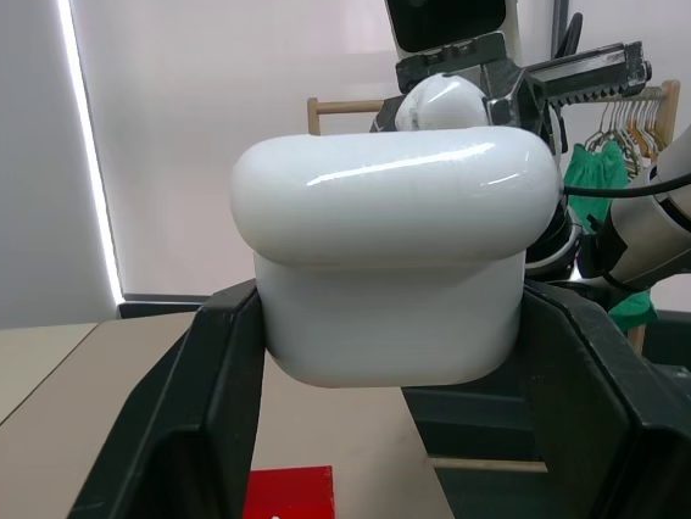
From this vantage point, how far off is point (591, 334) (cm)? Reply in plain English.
I'd say 7.1 centimetres.

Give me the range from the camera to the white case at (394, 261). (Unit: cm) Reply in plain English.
It's roughly 7.9 centimetres from the lens.

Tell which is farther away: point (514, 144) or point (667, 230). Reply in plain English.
The farther one is point (667, 230).

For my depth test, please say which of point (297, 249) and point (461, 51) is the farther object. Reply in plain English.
Point (461, 51), it's more distant.

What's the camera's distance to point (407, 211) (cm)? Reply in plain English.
I'd estimate 7.4 centimetres.

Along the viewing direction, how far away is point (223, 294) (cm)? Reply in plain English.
I'd say 9.4 centimetres.

